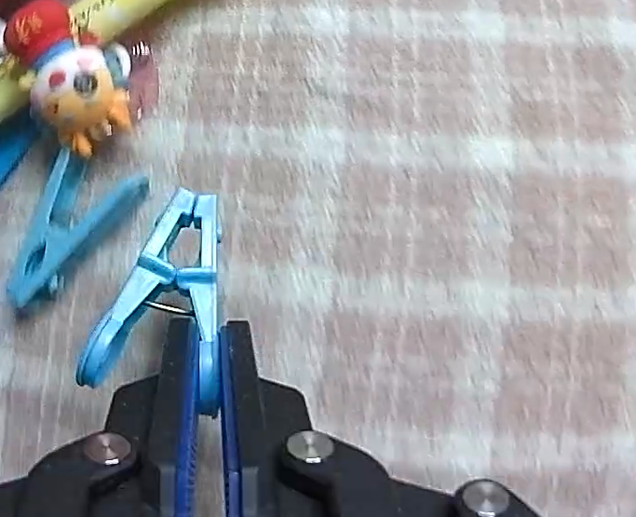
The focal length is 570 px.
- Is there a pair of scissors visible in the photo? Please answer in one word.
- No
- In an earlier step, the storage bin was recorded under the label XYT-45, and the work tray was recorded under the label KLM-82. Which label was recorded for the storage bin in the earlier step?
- The storage bin was recorded under the label XYT-45.
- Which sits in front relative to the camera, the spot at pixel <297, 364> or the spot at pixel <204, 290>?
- The spot at pixel <204, 290>
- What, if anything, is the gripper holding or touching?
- The gripper is holding a light blue clothespin by one of its arms.
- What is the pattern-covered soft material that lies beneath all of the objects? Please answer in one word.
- Fabric
